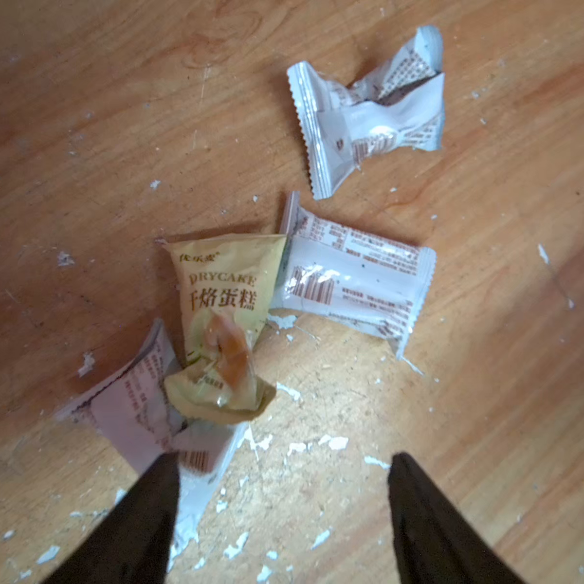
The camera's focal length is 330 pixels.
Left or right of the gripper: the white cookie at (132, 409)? Confirmed: left.
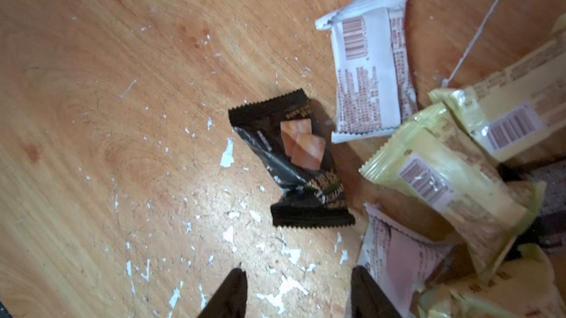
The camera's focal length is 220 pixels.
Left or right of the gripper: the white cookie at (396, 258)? Confirmed: right.
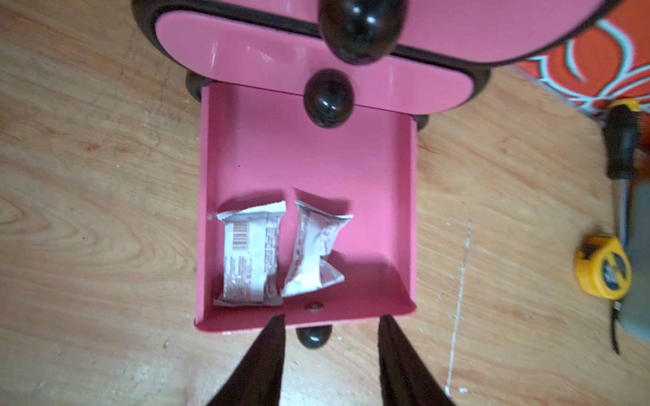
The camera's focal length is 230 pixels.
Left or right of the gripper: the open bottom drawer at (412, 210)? Confirmed: right.
